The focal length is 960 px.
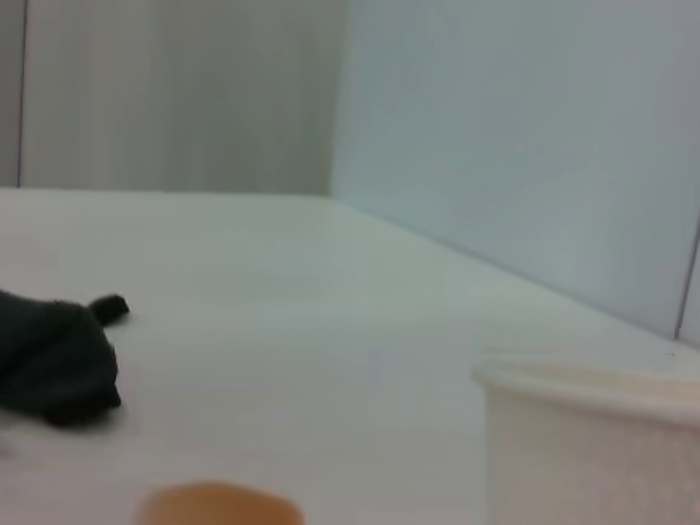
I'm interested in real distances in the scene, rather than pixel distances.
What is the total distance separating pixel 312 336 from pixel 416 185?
292 millimetres

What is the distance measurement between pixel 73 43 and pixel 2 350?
4.417 ft

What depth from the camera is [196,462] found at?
1.101 ft

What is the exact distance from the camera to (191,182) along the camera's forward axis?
4.424 ft

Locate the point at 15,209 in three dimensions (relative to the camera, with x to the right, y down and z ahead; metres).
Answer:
(-0.220, -0.035, 0.645)

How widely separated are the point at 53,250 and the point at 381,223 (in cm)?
28.1

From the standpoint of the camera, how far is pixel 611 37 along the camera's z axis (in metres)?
0.589

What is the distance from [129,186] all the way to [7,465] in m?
1.198

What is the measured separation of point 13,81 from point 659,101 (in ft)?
4.550

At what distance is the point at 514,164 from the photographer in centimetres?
66.1

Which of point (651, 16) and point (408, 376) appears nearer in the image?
point (408, 376)

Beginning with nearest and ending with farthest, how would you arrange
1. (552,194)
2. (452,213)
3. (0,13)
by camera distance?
1. (552,194)
2. (452,213)
3. (0,13)

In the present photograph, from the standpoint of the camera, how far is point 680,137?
554mm

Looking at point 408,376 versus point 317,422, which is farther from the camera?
point 408,376

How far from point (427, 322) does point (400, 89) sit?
0.284 m

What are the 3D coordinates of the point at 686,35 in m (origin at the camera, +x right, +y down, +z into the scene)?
(0.193, -0.130, 0.546)

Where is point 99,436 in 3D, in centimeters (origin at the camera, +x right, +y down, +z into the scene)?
(-8.8, 6.1, 34.5)

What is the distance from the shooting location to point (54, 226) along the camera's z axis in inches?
24.38

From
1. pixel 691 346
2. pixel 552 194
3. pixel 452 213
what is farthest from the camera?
pixel 452 213

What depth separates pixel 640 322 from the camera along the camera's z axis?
1.913ft

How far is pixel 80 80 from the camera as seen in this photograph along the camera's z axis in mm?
1582

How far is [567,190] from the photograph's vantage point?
0.626m

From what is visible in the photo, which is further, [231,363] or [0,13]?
[0,13]
